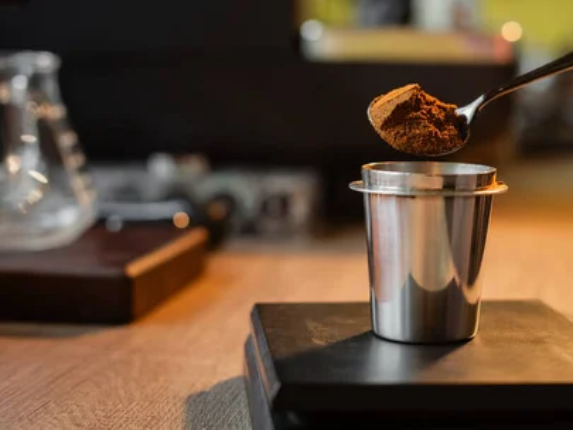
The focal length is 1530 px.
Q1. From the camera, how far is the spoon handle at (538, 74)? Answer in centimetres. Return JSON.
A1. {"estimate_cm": 61.2}

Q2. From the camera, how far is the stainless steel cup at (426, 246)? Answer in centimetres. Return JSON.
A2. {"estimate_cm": 54.5}

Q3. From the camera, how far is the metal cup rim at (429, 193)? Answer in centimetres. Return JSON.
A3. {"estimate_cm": 53.9}

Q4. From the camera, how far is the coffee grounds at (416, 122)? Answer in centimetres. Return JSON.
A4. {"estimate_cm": 57.8}

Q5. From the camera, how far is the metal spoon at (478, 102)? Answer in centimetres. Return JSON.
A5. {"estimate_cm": 61.4}

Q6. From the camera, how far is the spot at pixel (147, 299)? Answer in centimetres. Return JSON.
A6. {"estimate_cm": 70.9}

